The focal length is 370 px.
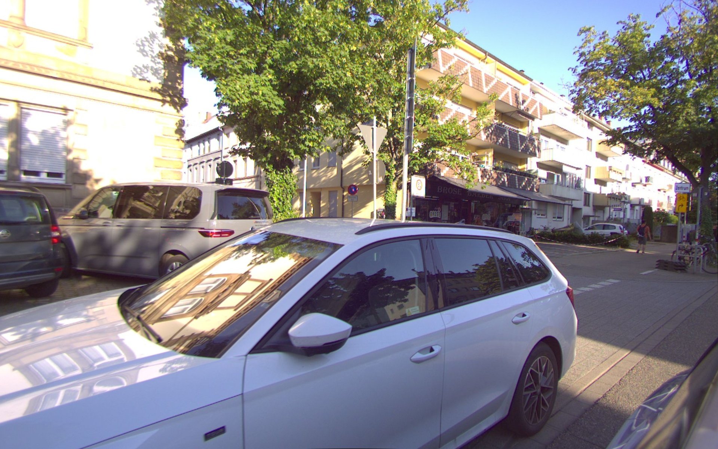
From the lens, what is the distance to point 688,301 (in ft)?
23.8

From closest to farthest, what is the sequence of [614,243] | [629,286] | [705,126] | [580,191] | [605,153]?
[629,286]
[705,126]
[614,243]
[580,191]
[605,153]

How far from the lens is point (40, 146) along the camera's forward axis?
949 cm

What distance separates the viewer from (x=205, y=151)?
4467 cm

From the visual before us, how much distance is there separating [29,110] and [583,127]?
37043mm

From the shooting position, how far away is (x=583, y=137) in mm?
36688

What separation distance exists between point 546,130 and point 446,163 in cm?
1799

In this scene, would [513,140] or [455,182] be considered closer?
[455,182]

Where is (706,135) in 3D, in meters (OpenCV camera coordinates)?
(14.06, -3.25, 14.81)

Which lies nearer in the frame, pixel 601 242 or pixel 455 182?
pixel 455 182

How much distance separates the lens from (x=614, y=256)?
15636mm

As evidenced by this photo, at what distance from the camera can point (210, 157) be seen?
141 ft

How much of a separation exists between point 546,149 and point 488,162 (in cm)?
938

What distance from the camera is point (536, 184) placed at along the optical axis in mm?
26806

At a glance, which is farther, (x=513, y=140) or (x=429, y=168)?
(x=513, y=140)

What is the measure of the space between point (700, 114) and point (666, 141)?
6.25ft

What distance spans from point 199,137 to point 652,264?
46143 millimetres

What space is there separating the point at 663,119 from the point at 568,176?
19.4m

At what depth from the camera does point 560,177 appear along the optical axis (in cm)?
3329

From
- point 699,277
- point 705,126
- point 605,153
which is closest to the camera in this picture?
point 699,277

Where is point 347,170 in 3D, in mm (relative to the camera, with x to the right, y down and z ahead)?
(-387, -3035, 23560)

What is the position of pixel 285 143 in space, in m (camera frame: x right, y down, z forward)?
(-1.89, -2.02, 10.16)

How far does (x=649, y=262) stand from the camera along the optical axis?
14.1 m
